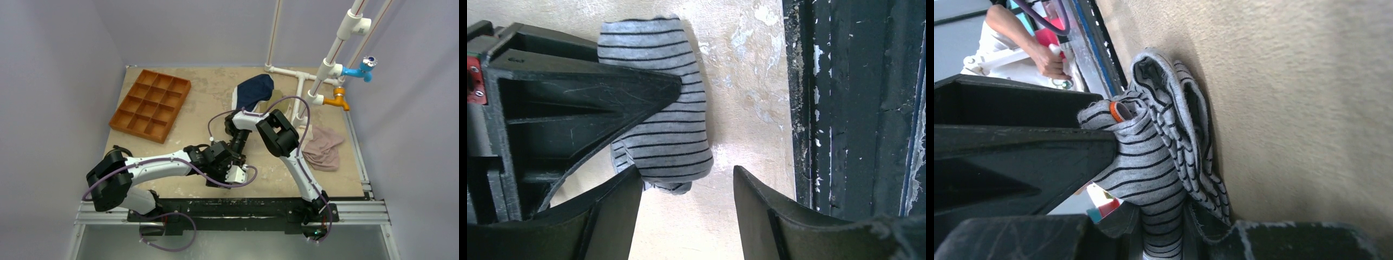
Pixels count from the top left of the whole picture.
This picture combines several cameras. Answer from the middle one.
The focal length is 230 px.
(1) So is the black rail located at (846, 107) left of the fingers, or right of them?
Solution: Right
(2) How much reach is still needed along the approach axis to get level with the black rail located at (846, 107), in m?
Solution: 0.033 m
